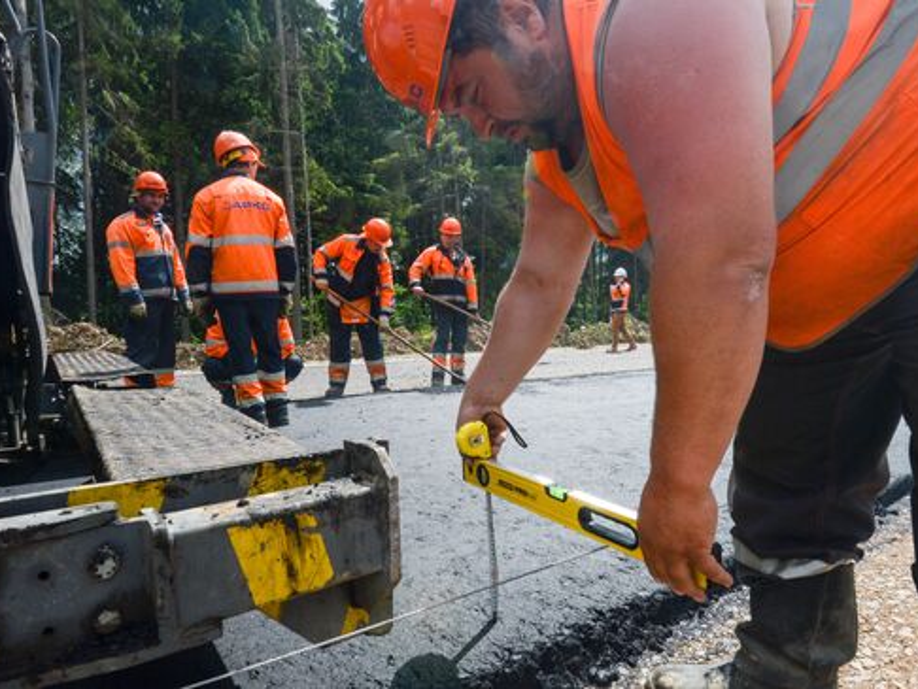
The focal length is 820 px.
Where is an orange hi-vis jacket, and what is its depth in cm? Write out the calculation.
Position in the image: (240, 240)
Opposite edges: (223, 176), (254, 295)
Span in the image = sqrt((254 - 223)^2 + (295 - 176)^2) = 123 px
Physical span ≈ 72.9 cm
Depth = focal length * physical span / span in the image = 820 * 72.9 / 123 = 486.0 cm
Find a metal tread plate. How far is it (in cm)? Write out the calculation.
Position in the image: (169, 433)
Opposite edges: (72, 418), (303, 448)
Span in the image = sqrt((303 - 72)^2 + (448 - 418)^2) = 233 px
Physical span ≈ 66.6 cm
Depth = focal length * physical span / span in the image = 820 * 66.6 / 233 = 234.4 cm
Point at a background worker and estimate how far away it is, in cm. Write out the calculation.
Position in the image: (244, 272)
Opposite edges: (229, 133), (271, 427)
Span in the image = sqrt((271 - 229)^2 + (427 - 133)^2) = 297 px
Physical span ≈ 177.3 cm
Depth = focal length * physical span / span in the image = 820 * 177.3 / 297 = 489.5 cm
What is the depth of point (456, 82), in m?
1.66
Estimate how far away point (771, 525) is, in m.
1.89
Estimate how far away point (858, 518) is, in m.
1.86
